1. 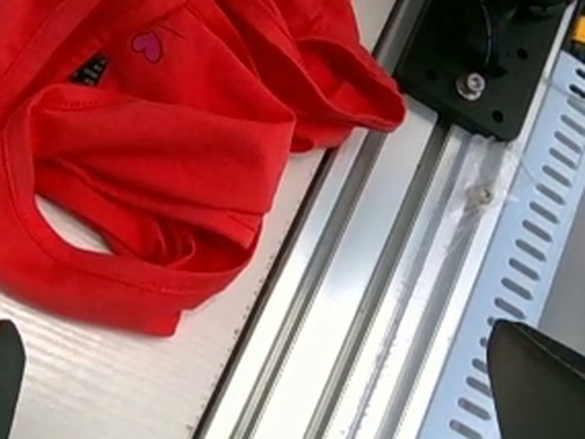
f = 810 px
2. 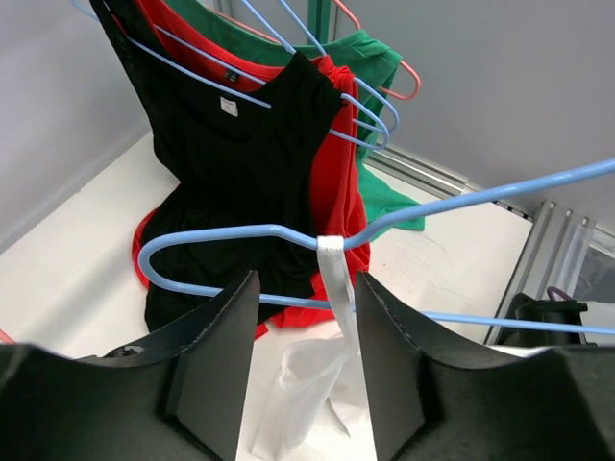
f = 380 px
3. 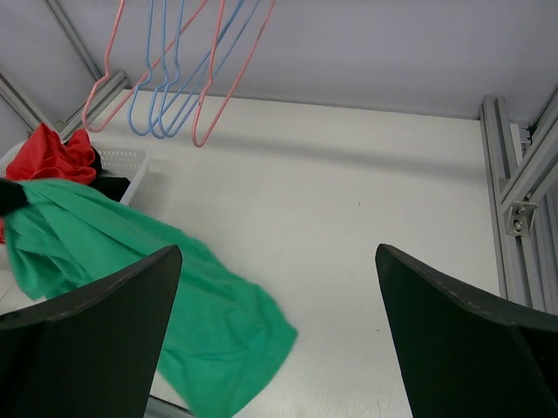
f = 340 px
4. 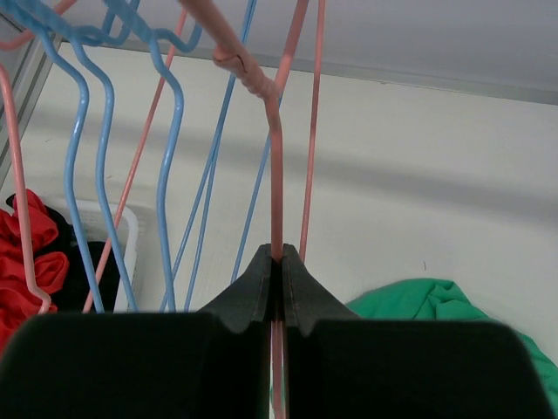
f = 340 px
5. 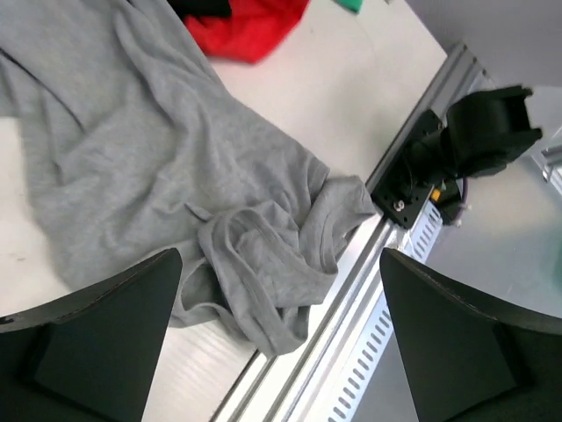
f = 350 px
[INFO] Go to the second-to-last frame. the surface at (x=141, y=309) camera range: 547 mm.
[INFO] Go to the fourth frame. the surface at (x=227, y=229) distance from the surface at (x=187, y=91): 274 mm.
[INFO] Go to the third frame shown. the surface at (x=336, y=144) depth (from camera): 762 mm.
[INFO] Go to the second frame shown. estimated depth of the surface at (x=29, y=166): 601 mm.
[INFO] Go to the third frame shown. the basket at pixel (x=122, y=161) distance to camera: 704 mm.
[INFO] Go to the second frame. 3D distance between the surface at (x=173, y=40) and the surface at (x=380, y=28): 334 mm.
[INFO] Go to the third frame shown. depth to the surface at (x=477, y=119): 774 mm.
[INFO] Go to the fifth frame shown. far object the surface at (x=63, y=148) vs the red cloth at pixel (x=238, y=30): The red cloth at pixel (x=238, y=30).
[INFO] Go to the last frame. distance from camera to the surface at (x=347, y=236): 408 mm.
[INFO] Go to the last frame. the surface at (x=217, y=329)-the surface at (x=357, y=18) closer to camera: The surface at (x=217, y=329).
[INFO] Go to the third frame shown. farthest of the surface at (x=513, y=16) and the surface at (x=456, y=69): The surface at (x=456, y=69).
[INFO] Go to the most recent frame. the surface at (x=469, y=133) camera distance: 361 mm.
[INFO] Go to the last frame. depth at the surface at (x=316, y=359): 352 mm.
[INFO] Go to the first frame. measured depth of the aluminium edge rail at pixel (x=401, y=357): 364 mm.
